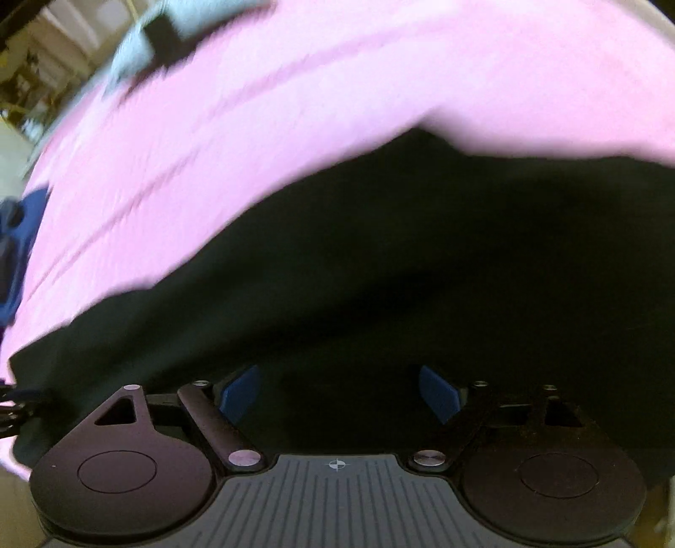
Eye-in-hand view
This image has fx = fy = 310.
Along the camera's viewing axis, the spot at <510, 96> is 8.3 inches out.
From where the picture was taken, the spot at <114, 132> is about 18.7 inches away.
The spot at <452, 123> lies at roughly 8.6 inches from the camera.
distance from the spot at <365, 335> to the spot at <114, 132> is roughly 26.2 inches
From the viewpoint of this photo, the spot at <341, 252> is 6.5 inches away.
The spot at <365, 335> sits 5.9 inches from the camera.
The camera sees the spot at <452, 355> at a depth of 5.3 inches.
